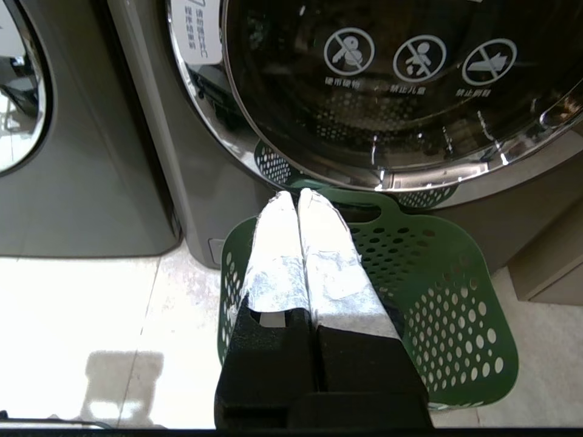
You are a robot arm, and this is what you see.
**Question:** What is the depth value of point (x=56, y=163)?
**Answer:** 602 mm

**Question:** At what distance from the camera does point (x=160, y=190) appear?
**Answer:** 727 mm

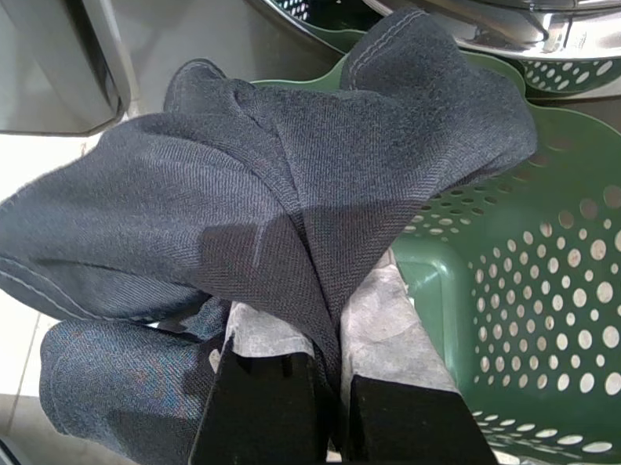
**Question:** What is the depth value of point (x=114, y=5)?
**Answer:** 411 mm

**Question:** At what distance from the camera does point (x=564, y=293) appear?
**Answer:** 516 mm

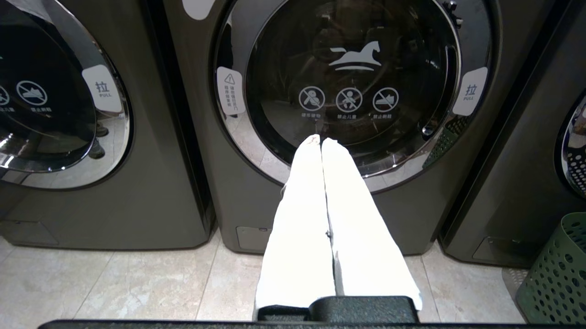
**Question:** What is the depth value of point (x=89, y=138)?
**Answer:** 690 mm

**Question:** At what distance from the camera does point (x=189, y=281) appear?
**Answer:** 897 mm

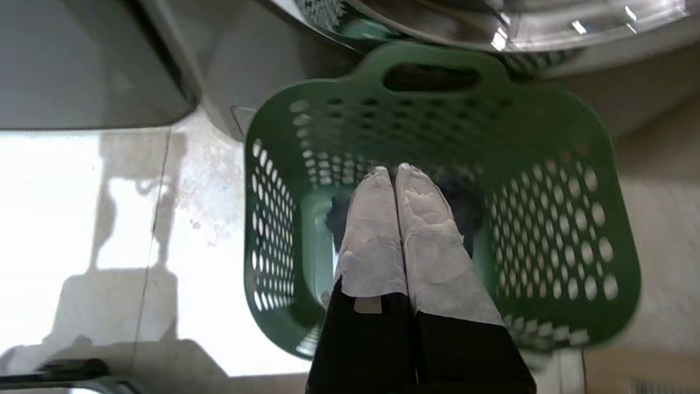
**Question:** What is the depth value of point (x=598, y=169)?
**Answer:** 464 mm

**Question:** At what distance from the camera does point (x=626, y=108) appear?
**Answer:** 548 mm

